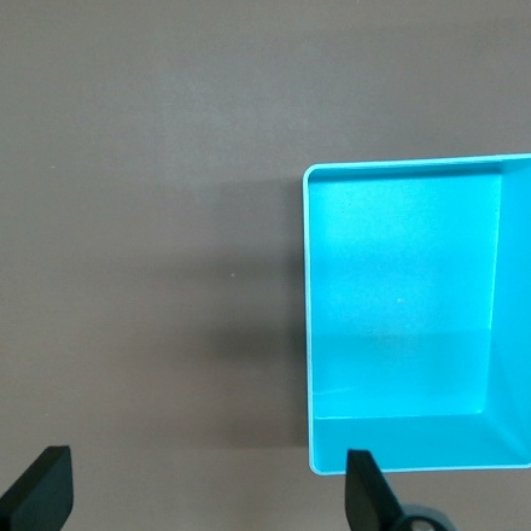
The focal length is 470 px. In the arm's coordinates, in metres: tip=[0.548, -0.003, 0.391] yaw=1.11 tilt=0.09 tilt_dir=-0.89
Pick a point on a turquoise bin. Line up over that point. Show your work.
Turquoise bin: at (525, 302)
Spot straight below the gripper: (244, 275)
Offset right in the image ≈ 0.296 m
Offset up in the image ≈ -0.021 m
Image right, in the arm's axes = (cos(yaw), sin(yaw)) = (cos(1.11), sin(1.11)) = (0.445, 0.896)
Image up, in the arm's axes = (-sin(yaw), cos(yaw)) = (-0.896, 0.445)
Move = offset right × image right + offset up × image up = 0.296 × (0.445, 0.896) + (-0.021) × (-0.896, 0.445) = (0.151, 0.256) m
Target = tip + move = (0.548, -0.003) + (0.151, 0.256) = (0.699, 0.253) m
Distance to move = √(0.151² + 0.256²) = 0.297 m
Lined up already (within 0.02 m)? 0.297 ≥ 0.02, so no
